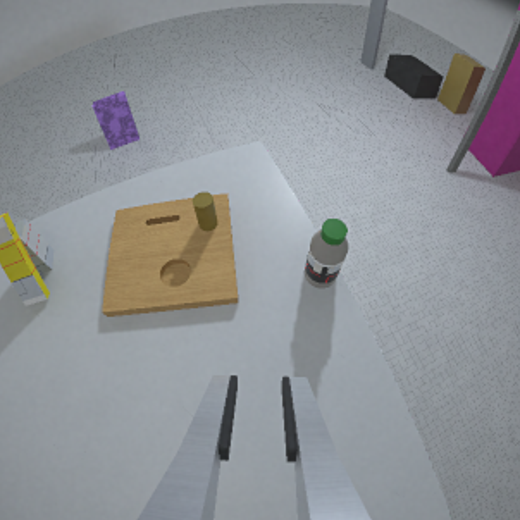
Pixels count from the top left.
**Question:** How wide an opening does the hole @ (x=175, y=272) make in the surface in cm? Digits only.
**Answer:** 5

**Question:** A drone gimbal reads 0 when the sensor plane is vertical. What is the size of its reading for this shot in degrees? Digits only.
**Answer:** 59

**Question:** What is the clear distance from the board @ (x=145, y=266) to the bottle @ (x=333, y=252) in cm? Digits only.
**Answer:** 10

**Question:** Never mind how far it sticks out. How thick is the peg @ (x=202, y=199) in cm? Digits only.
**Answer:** 3

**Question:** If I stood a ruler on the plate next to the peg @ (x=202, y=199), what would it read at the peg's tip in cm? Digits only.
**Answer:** 5

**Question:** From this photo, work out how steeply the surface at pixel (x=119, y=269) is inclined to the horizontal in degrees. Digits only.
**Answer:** 0

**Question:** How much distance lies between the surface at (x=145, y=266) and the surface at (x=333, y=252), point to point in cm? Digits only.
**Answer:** 26

